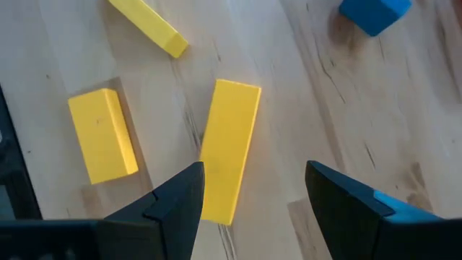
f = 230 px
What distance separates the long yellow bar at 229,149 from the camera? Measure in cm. Looks like 14.6 centimeters.
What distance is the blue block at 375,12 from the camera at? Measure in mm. Looks like 128 millimeters.
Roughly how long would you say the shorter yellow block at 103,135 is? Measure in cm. Maybe 6.0 centimeters.
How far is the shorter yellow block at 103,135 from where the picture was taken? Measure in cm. It's 15.5 centimeters away.
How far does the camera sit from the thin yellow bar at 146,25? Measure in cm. Its depth is about 14.1 centimeters.
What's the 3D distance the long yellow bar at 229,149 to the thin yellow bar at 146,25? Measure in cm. It comes to 9.0 centimeters.
